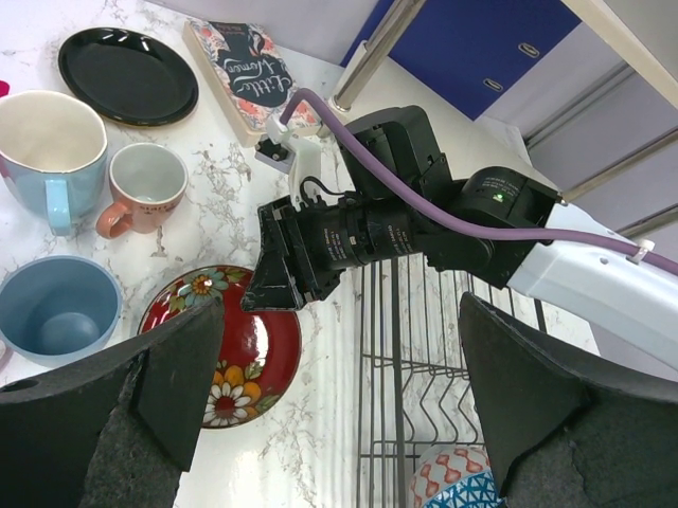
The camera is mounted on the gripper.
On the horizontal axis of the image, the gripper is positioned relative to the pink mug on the right.
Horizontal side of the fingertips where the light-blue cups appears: left
